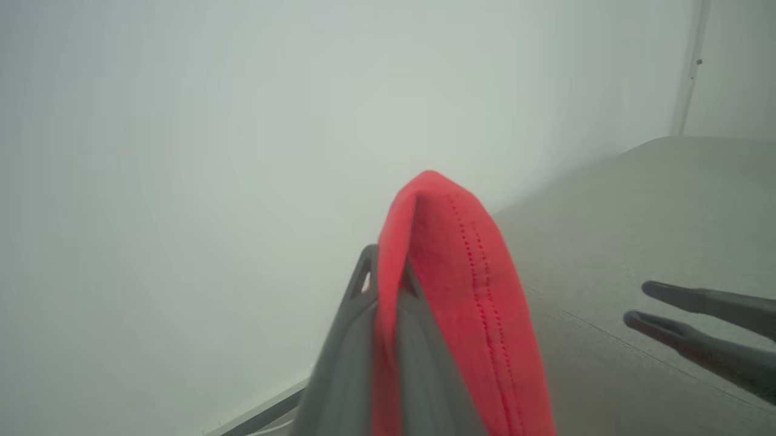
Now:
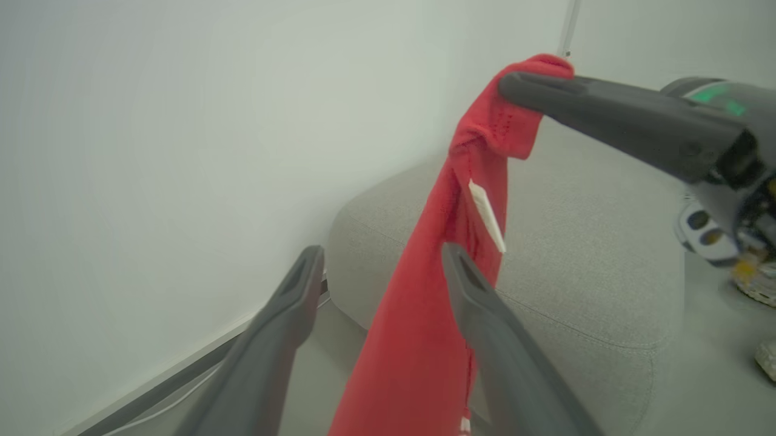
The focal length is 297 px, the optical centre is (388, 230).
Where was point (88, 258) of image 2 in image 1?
[250, 285]
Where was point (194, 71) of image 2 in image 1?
[331, 138]
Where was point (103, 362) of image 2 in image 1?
[251, 370]
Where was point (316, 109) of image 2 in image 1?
[426, 157]
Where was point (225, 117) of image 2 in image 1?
[352, 171]
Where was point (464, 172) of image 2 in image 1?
moved
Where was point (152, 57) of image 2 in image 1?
[303, 131]
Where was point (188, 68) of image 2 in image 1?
[327, 136]
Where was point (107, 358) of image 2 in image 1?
[254, 367]
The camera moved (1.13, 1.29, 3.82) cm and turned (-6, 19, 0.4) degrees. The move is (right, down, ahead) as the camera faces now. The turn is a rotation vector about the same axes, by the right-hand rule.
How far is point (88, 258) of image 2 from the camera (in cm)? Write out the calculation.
Match in image 1: (250, 285)
Lens distortion: too large to triangulate
Depth by eye ≈ 41.5 cm
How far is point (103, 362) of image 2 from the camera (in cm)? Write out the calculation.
Match in image 1: (251, 370)
Lens distortion: too large to triangulate
Depth by eye ≈ 48.9 cm
